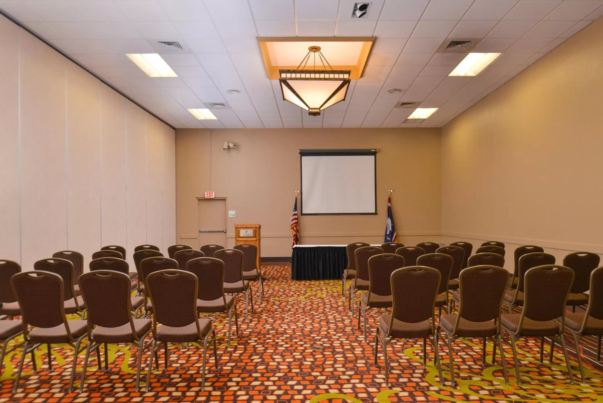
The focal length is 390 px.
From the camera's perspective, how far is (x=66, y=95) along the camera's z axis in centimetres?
678

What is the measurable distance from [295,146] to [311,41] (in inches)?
253

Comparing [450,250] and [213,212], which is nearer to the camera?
[450,250]

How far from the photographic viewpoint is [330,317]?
562 centimetres

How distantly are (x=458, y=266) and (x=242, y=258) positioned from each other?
3029 millimetres

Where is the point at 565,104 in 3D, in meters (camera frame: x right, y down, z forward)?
(4.42, -1.62, 6.51)

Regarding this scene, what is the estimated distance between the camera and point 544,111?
7090 mm

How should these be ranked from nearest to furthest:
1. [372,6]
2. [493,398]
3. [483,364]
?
[493,398] → [483,364] → [372,6]

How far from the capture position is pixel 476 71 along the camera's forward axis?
25.0 feet

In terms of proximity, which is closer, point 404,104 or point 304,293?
point 304,293

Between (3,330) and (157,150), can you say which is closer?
(3,330)

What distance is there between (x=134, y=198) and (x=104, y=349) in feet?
20.2

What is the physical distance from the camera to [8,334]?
3.36 m

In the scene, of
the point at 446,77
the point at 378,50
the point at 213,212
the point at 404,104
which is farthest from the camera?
the point at 213,212

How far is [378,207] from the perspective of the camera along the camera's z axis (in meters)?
12.5

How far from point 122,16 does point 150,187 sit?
18.9ft

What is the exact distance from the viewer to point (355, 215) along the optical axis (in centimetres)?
1241

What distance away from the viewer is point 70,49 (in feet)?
20.9

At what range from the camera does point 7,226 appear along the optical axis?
5301 mm

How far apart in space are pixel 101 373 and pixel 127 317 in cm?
78

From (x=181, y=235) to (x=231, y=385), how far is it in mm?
9650

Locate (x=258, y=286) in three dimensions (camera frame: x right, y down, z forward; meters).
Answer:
(-0.78, 1.55, 7.09)

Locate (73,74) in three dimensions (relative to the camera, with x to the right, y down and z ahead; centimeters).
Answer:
(-410, -228, 698)
